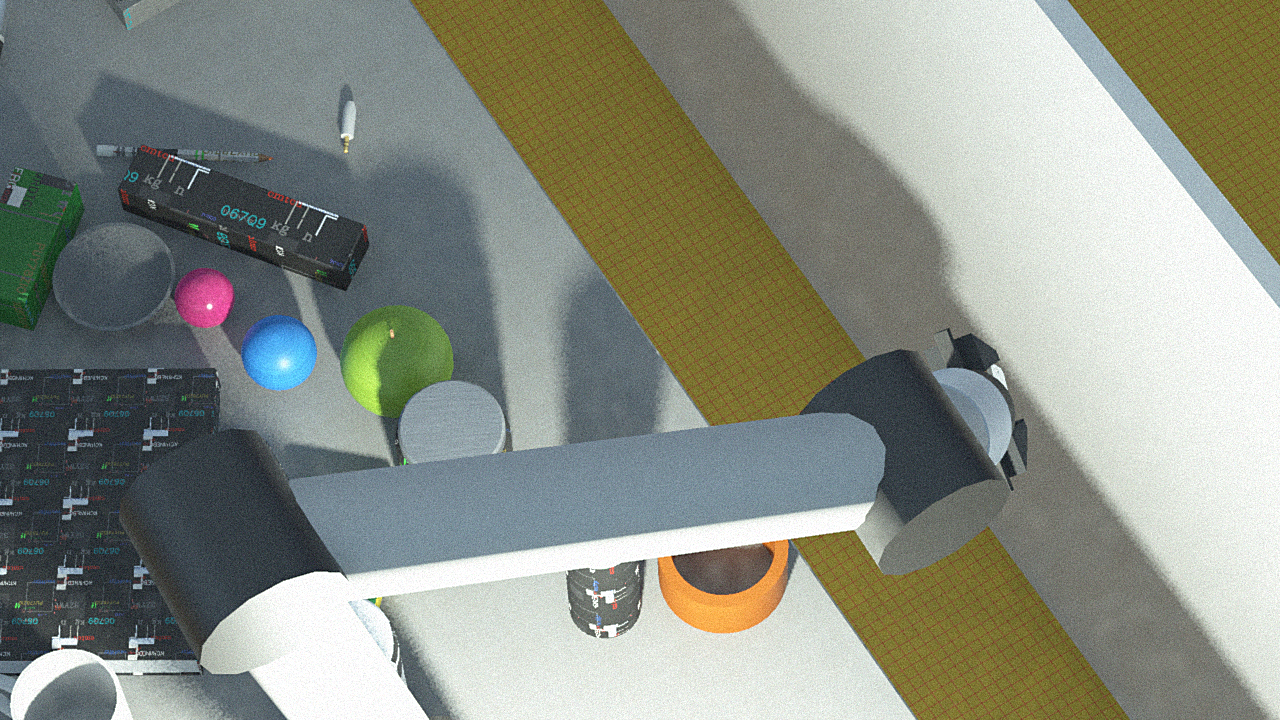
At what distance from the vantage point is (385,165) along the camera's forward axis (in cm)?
303.8

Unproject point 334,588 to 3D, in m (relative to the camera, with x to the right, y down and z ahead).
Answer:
(-0.170, 0.127, 2.173)

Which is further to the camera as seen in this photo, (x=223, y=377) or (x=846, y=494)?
(x=223, y=377)

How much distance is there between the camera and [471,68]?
3807 millimetres

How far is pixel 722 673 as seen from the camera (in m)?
2.837

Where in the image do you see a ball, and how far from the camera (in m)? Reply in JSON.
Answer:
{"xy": [279, 352], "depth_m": 2.905}

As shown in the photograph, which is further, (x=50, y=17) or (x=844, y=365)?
(x=844, y=365)

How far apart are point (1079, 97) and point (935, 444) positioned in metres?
0.569

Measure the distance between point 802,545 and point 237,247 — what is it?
773 millimetres

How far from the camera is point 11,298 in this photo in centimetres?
294.1

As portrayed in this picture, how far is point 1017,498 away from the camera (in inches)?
135.87

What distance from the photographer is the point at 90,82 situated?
121.20 inches

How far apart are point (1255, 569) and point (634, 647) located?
0.503 meters

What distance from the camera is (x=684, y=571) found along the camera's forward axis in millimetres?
2875

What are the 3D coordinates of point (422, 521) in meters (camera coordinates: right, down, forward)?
(-0.123, 0.091, 2.204)

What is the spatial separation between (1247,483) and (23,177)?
95.7 centimetres

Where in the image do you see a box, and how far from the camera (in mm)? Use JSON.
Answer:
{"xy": [33, 240], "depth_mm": 2963}

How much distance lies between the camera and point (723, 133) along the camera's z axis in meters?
3.697

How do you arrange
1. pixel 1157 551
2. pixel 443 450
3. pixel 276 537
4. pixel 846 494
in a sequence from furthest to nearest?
pixel 1157 551
pixel 443 450
pixel 846 494
pixel 276 537
